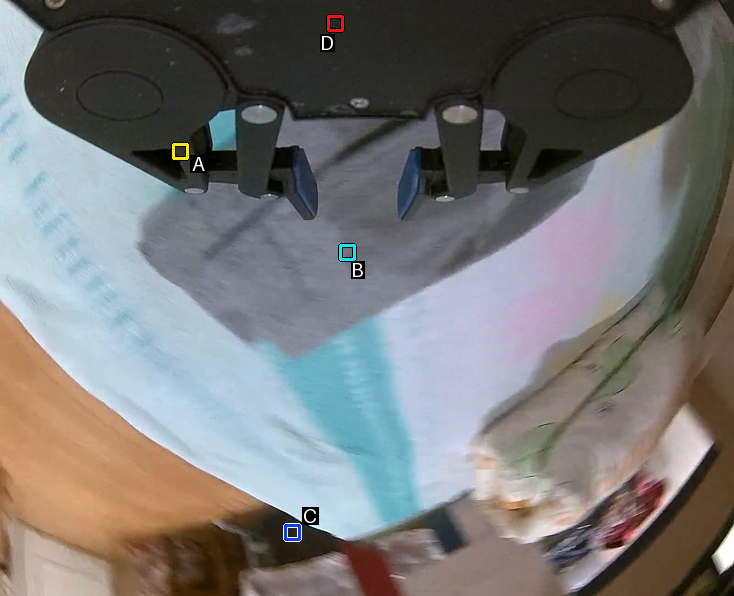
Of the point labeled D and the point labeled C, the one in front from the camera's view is the point labeled D.
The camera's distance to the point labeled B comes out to 9.5 inches.
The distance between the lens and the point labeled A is 2.5 inches.
